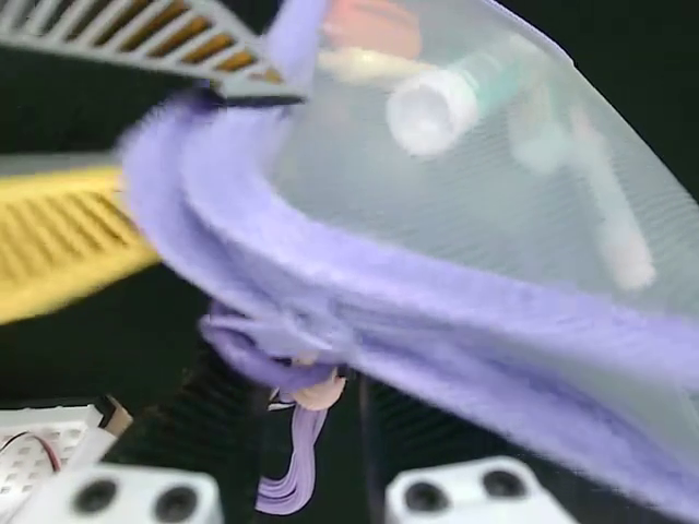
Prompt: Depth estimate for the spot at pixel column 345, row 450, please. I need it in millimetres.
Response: 302 mm

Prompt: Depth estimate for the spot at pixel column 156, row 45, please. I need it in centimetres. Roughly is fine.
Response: 9 cm

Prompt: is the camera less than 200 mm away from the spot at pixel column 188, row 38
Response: Yes

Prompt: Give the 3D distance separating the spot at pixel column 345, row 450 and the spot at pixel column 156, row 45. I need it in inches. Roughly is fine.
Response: 10 in

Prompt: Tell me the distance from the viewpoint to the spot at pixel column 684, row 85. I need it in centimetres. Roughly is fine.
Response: 26 cm

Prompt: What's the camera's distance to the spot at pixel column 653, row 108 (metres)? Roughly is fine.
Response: 0.26 m

